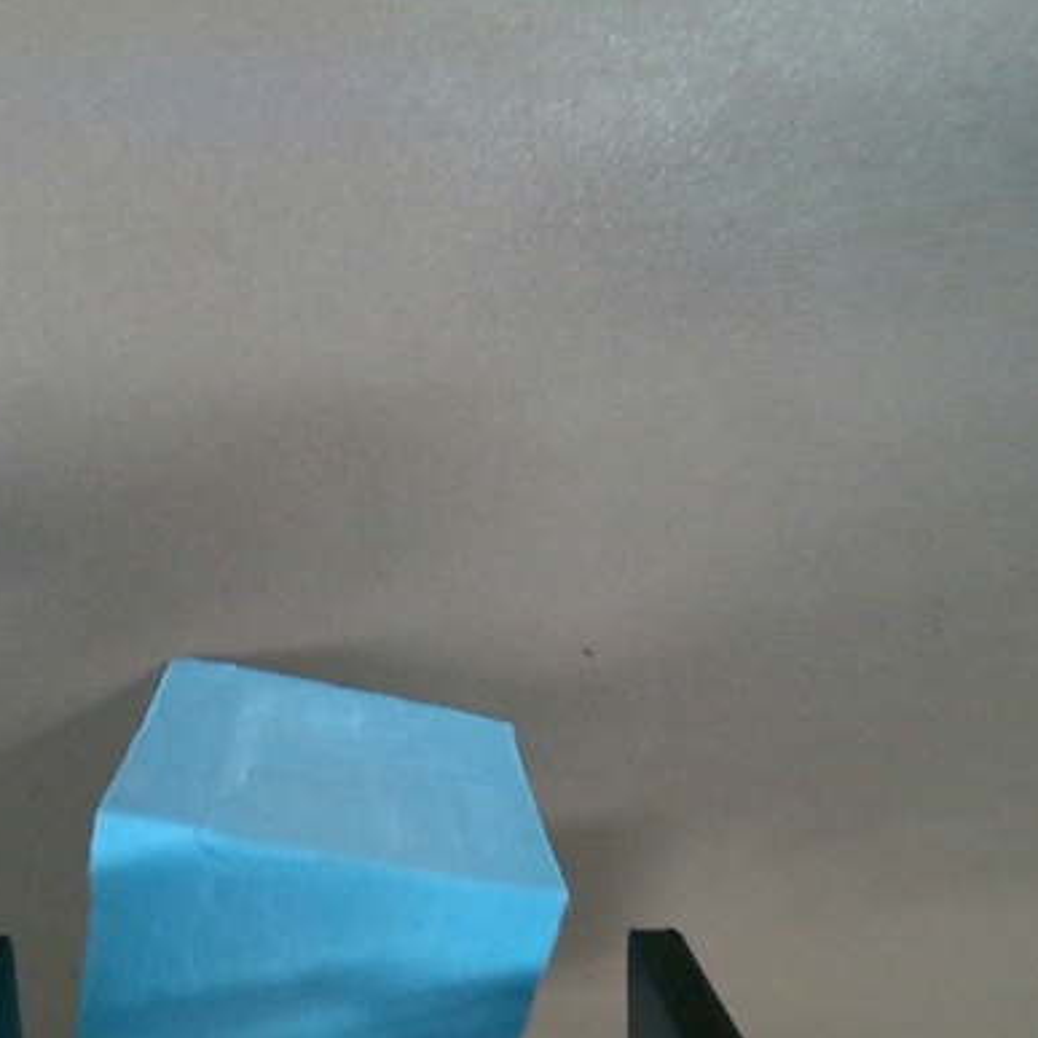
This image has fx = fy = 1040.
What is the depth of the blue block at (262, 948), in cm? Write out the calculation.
True size: about 5.4 cm
Edges: (92, 925), (536, 987)
Apparent size = sqrt((536 - 92)^2 + (987 - 925)^2) = 448 px
Depth = focal length * true size / apparent size = 1040 * 5.4 / 448 = 12.5 cm
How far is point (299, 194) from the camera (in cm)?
16.2
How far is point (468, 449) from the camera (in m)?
0.174
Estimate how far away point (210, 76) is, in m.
0.157
